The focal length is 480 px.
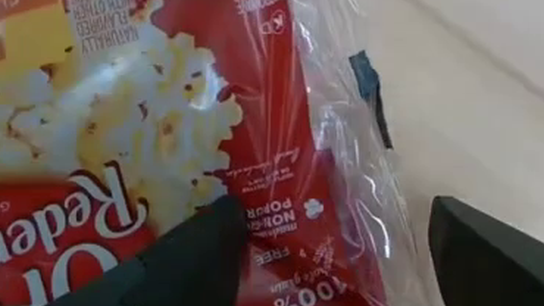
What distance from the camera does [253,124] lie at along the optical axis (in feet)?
0.343

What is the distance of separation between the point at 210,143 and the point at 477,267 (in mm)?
58

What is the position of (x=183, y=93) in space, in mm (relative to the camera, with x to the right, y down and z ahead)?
(-19, -13, 106)

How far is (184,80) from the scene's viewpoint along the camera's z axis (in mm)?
106

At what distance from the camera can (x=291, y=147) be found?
0.104m

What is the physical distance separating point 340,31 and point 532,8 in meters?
0.048

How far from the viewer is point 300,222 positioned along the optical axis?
10.4 centimetres

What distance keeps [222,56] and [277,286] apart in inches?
2.03

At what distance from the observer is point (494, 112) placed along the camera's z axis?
11.4 cm

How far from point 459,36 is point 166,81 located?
0.232 ft

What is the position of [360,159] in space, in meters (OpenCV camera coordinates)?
(0.021, 0.001, 0.109)

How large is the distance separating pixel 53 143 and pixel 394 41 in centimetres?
8.2

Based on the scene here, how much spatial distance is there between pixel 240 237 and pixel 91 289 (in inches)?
1.53

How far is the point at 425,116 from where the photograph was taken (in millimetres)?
115

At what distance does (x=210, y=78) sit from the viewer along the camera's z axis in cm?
10.5

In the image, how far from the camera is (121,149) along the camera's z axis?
10.6cm

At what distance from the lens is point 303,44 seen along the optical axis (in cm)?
10.9

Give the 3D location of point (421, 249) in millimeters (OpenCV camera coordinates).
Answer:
(36, 23, 114)
